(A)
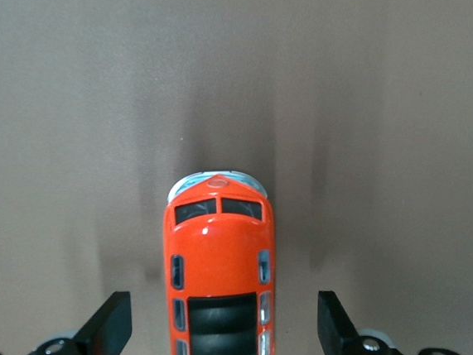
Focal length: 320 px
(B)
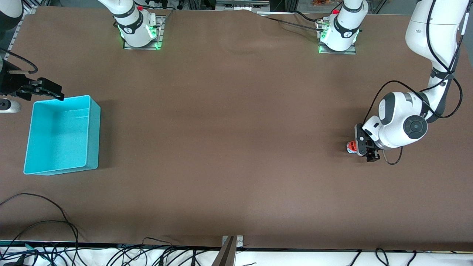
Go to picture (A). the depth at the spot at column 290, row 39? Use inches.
6.4
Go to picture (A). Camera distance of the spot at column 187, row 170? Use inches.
6.7
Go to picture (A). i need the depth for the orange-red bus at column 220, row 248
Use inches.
4.9
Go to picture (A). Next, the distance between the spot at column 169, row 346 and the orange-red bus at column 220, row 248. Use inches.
3.9
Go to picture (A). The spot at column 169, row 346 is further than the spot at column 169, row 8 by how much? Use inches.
1.1
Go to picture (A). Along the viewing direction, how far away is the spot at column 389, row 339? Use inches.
7.7
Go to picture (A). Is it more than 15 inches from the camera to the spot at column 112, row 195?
No
